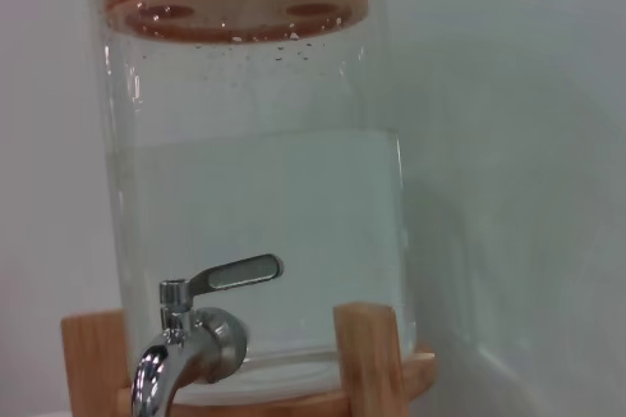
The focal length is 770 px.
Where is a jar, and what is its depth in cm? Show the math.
Position in the image: (236, 12)
Endpoints: (108, 167), (394, 131)
Apparent size = sqrt((394 - 108)**2 + (167 - 131)**2) = 288 px
Real size ~ 14.0 cm
Distance from the camera = focal length * real size / apparent size = 770 * 14.0 / 288 = 37.4 cm
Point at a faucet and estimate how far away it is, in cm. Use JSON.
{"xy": [199, 346], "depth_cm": 33.0}
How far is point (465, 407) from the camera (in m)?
0.515
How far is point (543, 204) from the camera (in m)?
0.465
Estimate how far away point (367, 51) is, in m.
0.391
